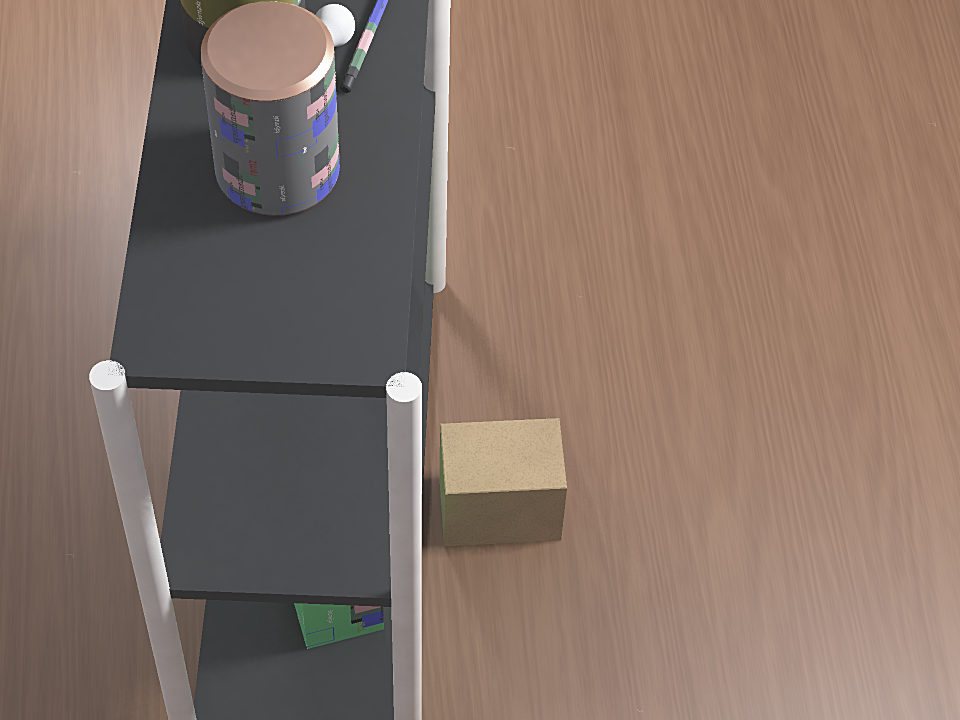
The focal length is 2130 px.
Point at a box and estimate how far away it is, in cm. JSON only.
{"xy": [502, 482], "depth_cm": 165.7}
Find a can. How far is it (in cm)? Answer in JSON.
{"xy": [272, 107], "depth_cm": 116.7}
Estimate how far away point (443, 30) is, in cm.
158.8
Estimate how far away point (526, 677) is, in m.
1.657
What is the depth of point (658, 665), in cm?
166.6
